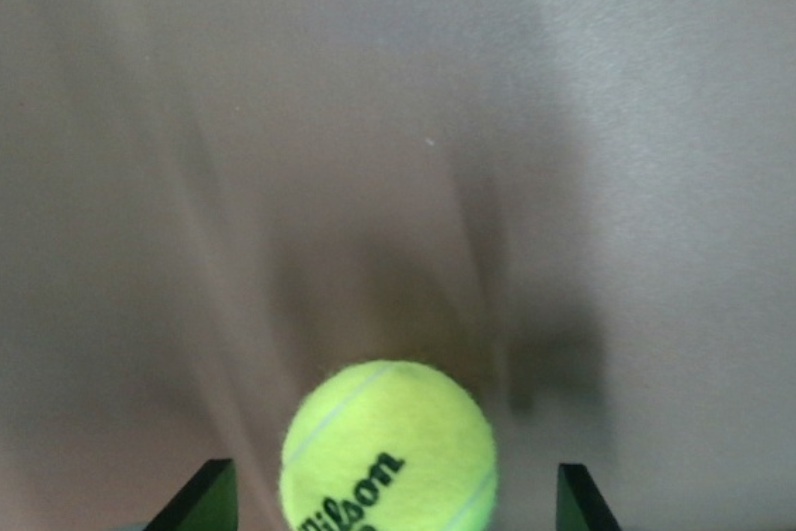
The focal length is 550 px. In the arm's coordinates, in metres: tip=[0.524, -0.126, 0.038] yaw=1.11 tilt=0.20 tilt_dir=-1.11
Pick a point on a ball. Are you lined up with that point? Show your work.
Ball: pixel (390, 470)
Going straight down, the gripper lands at: (402, 476)
Offset right in the image ≈ 0.001 m
Offset up in the image ≈ 0.017 m
Image right, in the arm's axes = (cos(yaw), sin(yaw)) = (cos(1.11), sin(1.11)) = (0.445, 0.896)
Image up, in the arm's axes = (-sin(yaw), cos(yaw)) = (-0.896, 0.445)
Move = offset right · image right + offset up · image up = 0.001 · (0.445, 0.896) + 0.017 · (-0.896, 0.445) = (-0.015, 0.008) m
New position = tip + move = (0.524, -0.126) + (-0.015, 0.008) = (0.509, -0.118) m
Length of the move = √((-0.015)² + 0.008²) = 0.017 m
Lined up (within 0.02 m)? 0.017 < 0.02, so yes
